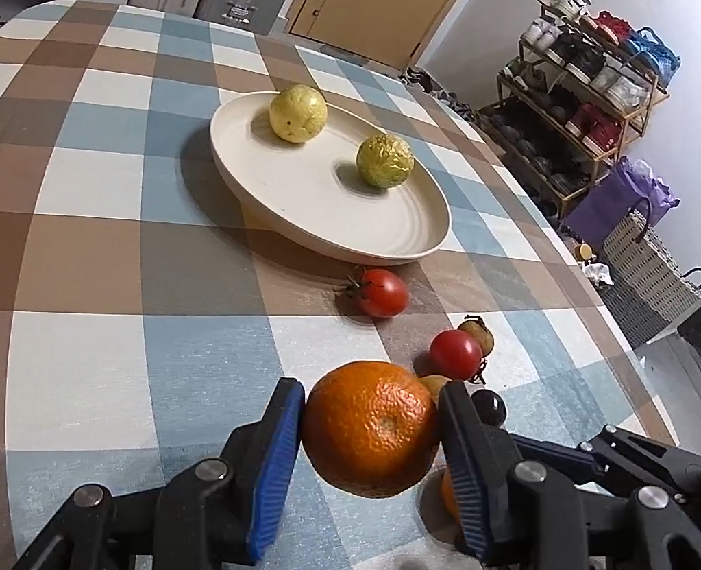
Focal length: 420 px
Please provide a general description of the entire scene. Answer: A robotic gripper with black and blue jaws holds an orange citrus fruit above a table covered with a brown, blue and white checked cloth. A cream plate bearing two round yellowish-gold items stands on the table, with small red tomatoes and other small round items nearby. In the background, a rack filled with shoes stands against a wall, beside a purple bag and a woven basket.
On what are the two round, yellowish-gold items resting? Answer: On the cream plate
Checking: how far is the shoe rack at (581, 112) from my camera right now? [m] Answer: I'd estimate 1.628 m.
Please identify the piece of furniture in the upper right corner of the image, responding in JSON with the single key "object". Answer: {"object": "shoe rack"}
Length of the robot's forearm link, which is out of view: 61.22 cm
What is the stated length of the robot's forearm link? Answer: 61.22 cm
